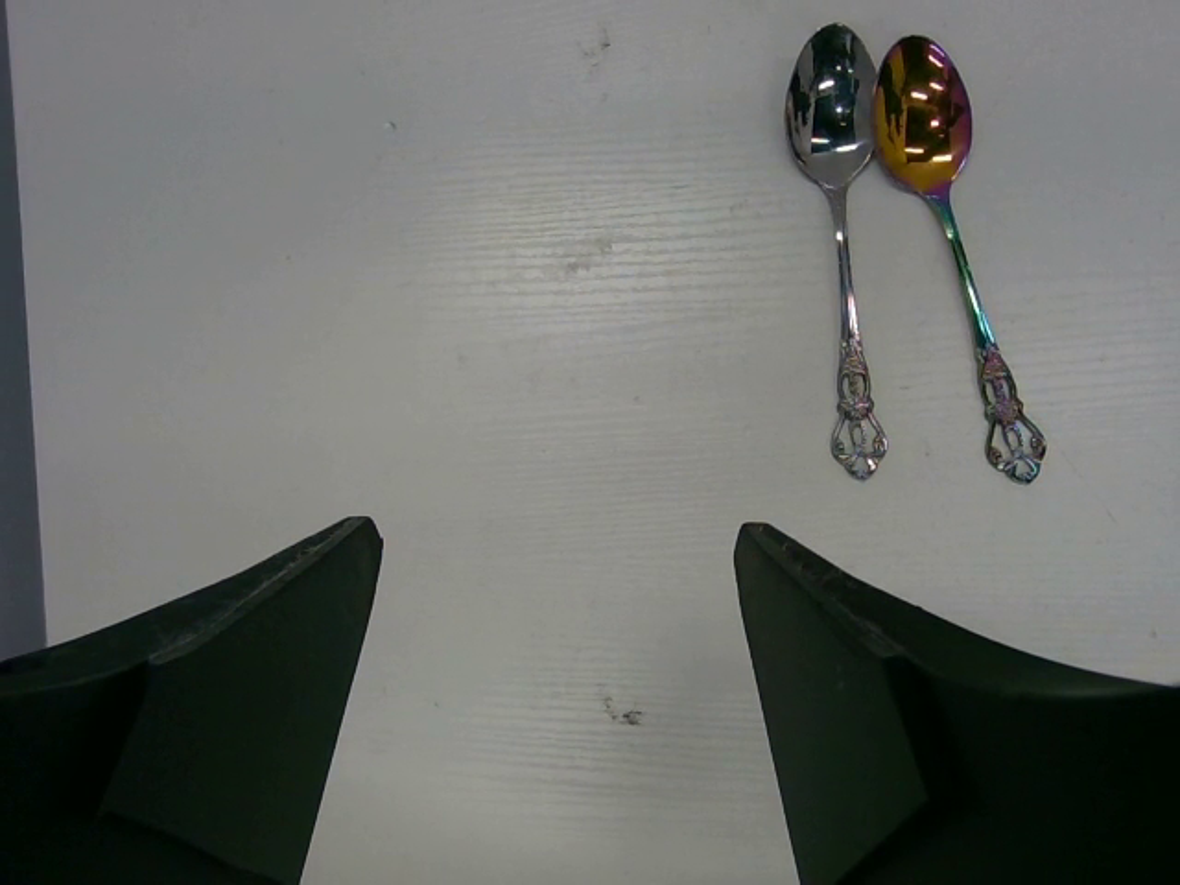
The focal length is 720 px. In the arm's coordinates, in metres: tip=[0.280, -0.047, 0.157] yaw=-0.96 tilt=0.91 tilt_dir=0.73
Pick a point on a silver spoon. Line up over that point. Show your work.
Silver spoon: pixel (830, 96)
Going straight down, the gripper lands at: (625, 501)
Error right in the image ≈ 0.076 m
Error up in the image ≈ 0.145 m
Image right, in the arm's axes = (cos(yaw), sin(yaw)) = (cos(-0.96), sin(-0.96)) = (0.574, -0.819)
Image up, in the arm's axes = (-sin(yaw), cos(yaw)) = (0.819, 0.574)
Move = error right × image right + error up × image up = 0.076 × (0.574, -0.819) + 0.145 × (0.819, 0.574) = (0.162, 0.021) m
New position = tip + move = (0.280, -0.047) + (0.162, 0.021) = (0.442, -0.026) m
Length of the move = √(0.162² + 0.021²) = 0.163 m
Lined up already (within 0.02 m)? 0.163 ≥ 0.02, so no
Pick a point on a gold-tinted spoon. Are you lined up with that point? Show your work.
Gold-tinted spoon: pixel (919, 100)
Going straight down, the gripper lands at: (625, 501)
Error right in the image ≈ 0.106 m
Error up in the image ≈ 0.142 m
Image right, in the arm's axes = (cos(yaw), sin(yaw)) = (cos(-0.96), sin(-0.96)) = (0.574, -0.819)
Image up, in the arm's axes = (-sin(yaw), cos(yaw)) = (0.819, 0.574)
Move = error right × image right + error up × image up = 0.106 × (0.574, -0.819) + 0.142 × (0.819, 0.574) = (0.177, -0.005) m
New position = tip + move = (0.280, -0.047) + (0.177, -0.005) = (0.457, -0.052) m
Length of the move = √(0.177² + (-0.005)²) = 0.177 m
Lined up (within 0.02 m)? 0.177 ≥ 0.02, so no
